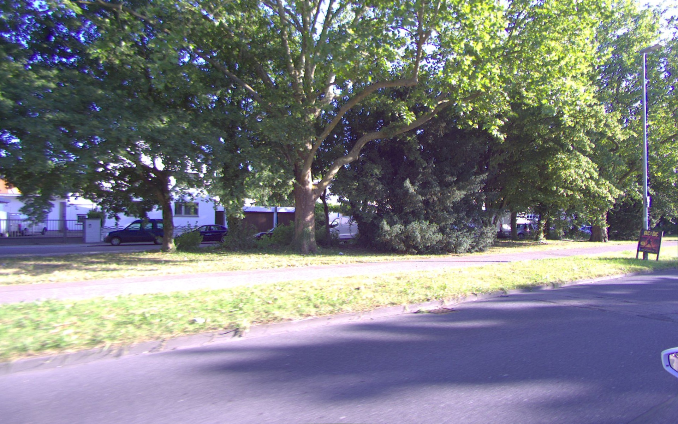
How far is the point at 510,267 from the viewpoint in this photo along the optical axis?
36.8 ft

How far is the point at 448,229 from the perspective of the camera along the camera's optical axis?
16.3 meters

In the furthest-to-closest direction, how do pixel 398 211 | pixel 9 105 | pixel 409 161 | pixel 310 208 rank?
1. pixel 409 161
2. pixel 398 211
3. pixel 310 208
4. pixel 9 105

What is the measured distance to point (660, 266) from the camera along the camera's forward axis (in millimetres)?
12655

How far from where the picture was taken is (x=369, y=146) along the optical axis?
19.5 metres

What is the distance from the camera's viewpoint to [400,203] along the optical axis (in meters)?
17.7

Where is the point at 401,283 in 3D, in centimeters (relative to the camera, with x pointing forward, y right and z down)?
(812, 139, 154)

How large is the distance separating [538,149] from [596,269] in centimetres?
1103

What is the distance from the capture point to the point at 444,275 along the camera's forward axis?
368 inches

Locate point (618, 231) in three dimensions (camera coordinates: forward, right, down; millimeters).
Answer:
(37025, 29523, 1737)

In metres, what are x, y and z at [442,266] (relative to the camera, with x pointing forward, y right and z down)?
(11.12, 3.24, 1.60)

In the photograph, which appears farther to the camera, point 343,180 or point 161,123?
point 343,180

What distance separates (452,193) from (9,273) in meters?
15.3

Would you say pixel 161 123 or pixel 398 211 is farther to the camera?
pixel 398 211

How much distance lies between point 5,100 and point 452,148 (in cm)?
1811

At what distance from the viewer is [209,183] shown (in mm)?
11688

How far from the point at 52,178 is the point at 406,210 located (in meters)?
13.8

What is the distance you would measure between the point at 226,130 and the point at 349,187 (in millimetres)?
5968

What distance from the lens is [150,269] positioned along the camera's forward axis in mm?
10304

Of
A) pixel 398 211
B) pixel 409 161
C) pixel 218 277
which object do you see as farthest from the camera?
pixel 409 161

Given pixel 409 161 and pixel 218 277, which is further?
pixel 409 161

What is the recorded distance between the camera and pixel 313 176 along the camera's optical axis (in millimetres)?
21296

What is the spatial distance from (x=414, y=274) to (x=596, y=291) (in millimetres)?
4125
